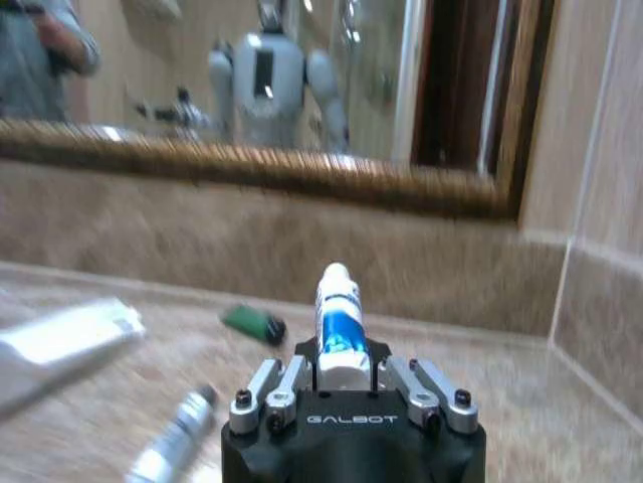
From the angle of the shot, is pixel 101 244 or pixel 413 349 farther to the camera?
pixel 101 244

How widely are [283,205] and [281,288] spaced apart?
0.318ft

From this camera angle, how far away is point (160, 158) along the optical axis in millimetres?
487

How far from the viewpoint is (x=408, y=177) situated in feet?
1.524

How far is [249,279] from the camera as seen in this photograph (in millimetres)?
515

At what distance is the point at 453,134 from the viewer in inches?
55.96

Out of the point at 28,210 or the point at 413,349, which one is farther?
the point at 28,210

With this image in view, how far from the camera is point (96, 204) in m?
0.514

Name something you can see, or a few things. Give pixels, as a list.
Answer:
- tube (339, 324)

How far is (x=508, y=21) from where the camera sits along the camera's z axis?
433mm

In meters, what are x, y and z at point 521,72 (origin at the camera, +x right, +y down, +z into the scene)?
(0.267, -0.178, 0.438)

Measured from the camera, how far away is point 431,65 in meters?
1.516

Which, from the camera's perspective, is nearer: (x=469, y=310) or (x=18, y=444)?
(x=18, y=444)

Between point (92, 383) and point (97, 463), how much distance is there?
0.094 m

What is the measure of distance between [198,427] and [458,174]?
405 mm

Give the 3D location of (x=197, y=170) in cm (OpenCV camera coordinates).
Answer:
(-19.0, -8.8, 49.1)

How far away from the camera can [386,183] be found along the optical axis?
46.8 centimetres

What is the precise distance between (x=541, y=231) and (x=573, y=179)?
0.070m
